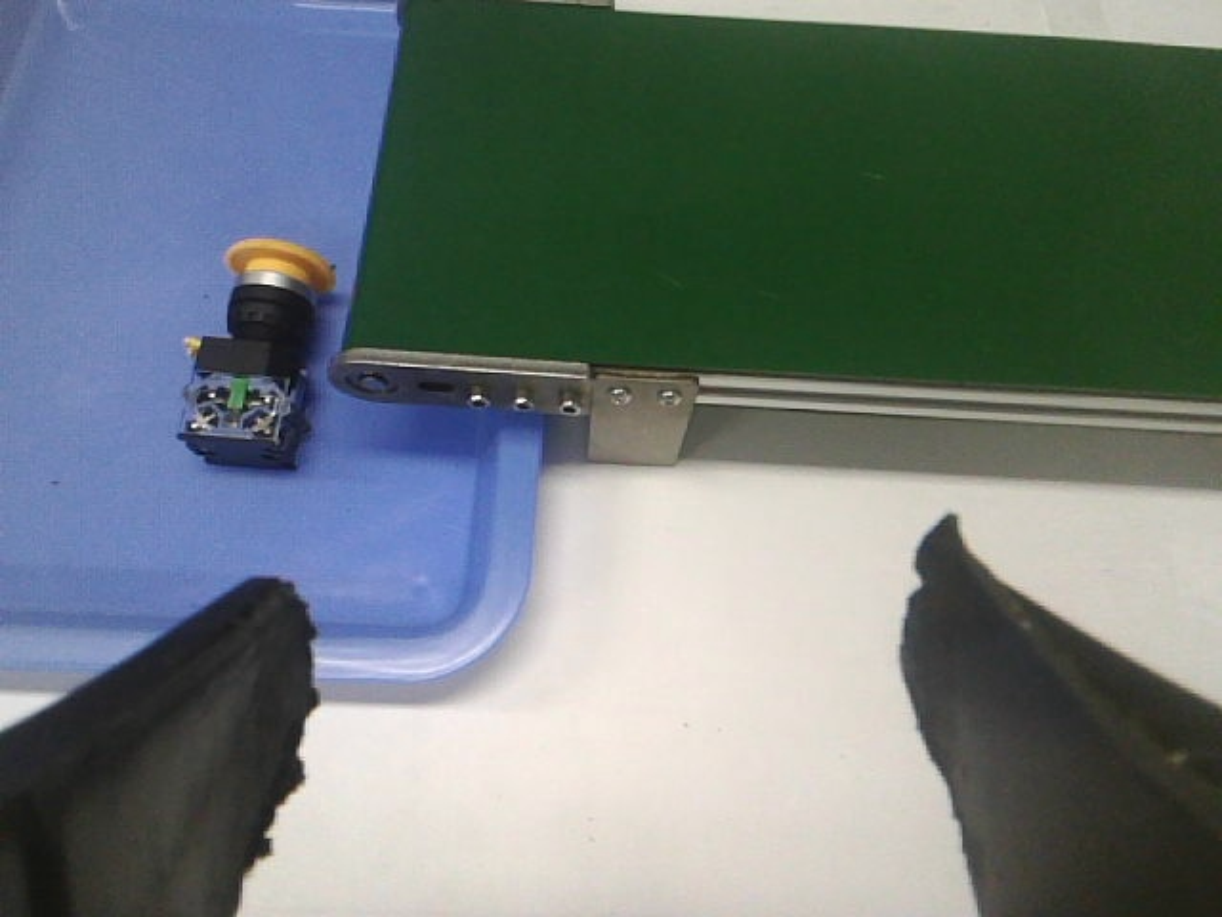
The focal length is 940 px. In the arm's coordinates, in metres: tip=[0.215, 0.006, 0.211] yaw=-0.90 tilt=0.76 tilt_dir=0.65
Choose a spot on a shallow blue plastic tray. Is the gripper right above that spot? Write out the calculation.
Shallow blue plastic tray: pixel (172, 128)
Spot straight below the gripper: (571, 771)
Offset right in the image ≈ -0.176 m
Offset up in the image ≈ 0.247 m
Image right, in the arm's axes = (cos(yaw), sin(yaw)) = (cos(-0.90), sin(-0.90)) = (0.622, -0.783)
Image up, in the arm's axes = (-sin(yaw), cos(yaw)) = (0.783, 0.622)
Move = offset right × image right + offset up × image up = -0.176 × (0.622, -0.783) + 0.247 × (0.783, 0.622) = (0.084, 0.291) m
New position = tip + move = (0.215, 0.006) + (0.084, 0.291) = (0.299, 0.297) m
Length of the move = √(0.084² + 0.291²) = 0.303 m
Lined up (within 0.02 m)? 0.303 ≥ 0.02, so no
